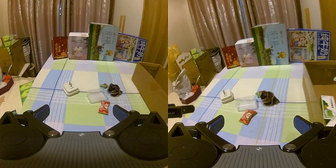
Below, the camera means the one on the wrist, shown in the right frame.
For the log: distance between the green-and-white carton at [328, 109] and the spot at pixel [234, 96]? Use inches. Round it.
17 in

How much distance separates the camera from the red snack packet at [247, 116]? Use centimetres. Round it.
39 cm

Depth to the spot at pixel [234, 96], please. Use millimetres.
529 mm

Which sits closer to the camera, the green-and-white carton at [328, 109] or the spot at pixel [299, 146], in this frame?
the spot at pixel [299, 146]

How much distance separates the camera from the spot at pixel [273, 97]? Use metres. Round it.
0.42 m

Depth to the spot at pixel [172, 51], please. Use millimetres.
1251 mm

